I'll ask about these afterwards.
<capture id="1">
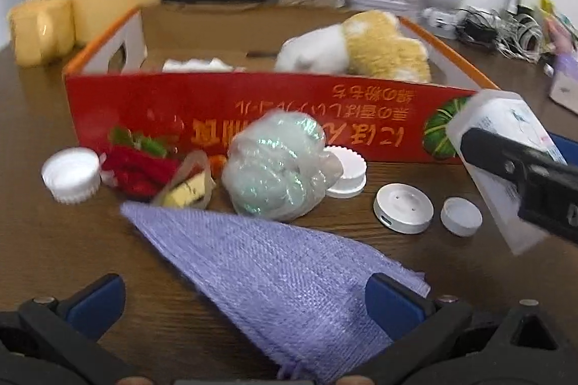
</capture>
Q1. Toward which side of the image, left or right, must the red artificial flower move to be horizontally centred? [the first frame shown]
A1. right

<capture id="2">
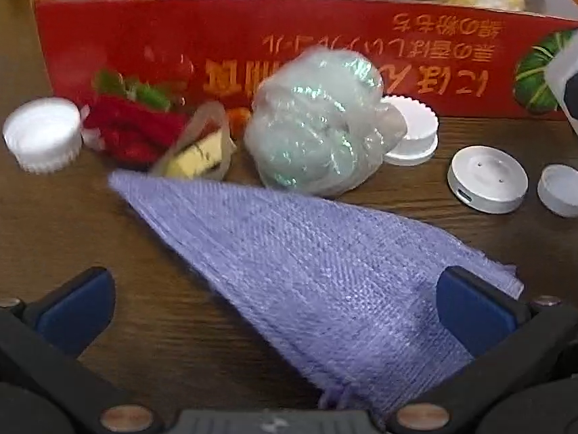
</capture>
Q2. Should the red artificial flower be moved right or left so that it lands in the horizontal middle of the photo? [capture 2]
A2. right

